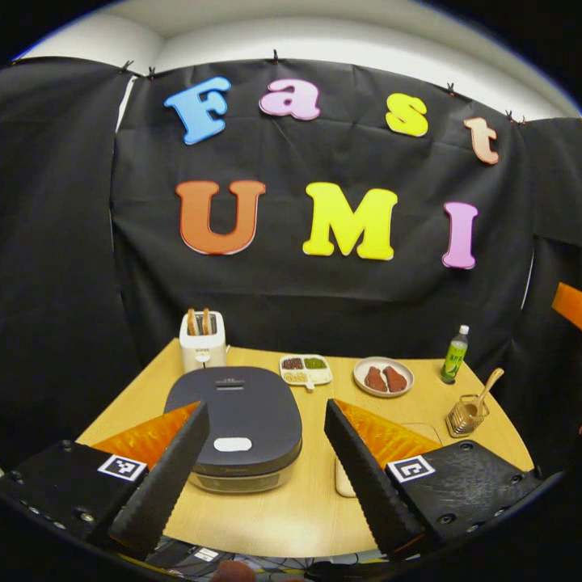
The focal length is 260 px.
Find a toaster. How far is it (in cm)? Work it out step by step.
Location: (202, 339)
Opposite edges: (179, 342), (225, 335)
Apparent span = sqrt((225 - 179)^2 + (342 - 335)^2) = 47 px
Physical span: about 11.7 cm
Distance = focal length * physical span / apparent span = 260 * 11.7 / 47 = 64.7 cm
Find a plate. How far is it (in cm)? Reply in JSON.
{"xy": [382, 377], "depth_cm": 70.1}
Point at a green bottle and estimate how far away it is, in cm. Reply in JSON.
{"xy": [453, 356], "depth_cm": 64.1}
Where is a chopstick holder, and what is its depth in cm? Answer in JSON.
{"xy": [467, 415], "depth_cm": 42.4}
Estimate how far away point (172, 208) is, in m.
0.826
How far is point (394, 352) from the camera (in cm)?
97.4
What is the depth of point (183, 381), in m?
0.405
